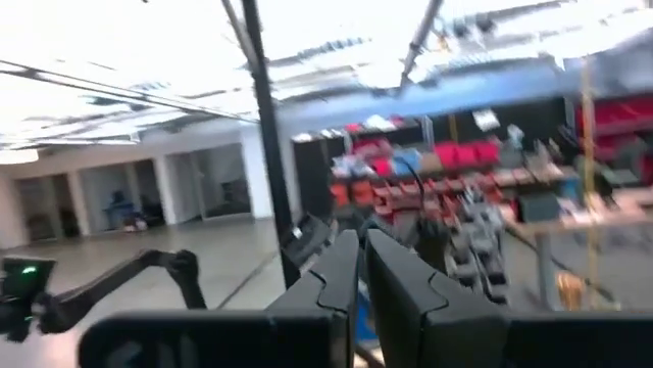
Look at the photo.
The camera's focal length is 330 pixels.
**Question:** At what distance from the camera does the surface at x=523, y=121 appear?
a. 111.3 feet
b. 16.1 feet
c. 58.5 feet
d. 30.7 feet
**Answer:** b. 16.1 feet

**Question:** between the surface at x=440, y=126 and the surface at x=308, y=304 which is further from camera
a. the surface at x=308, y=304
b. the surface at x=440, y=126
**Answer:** b. the surface at x=440, y=126

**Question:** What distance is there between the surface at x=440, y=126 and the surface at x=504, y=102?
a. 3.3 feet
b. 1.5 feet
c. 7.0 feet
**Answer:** a. 3.3 feet

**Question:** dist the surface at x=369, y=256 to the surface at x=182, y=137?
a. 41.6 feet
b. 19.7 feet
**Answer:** b. 19.7 feet

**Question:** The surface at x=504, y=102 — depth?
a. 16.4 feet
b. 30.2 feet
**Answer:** a. 16.4 feet

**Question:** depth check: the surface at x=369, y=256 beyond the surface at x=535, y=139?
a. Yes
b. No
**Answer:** b. No

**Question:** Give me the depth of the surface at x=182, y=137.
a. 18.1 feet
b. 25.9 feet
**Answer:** a. 18.1 feet

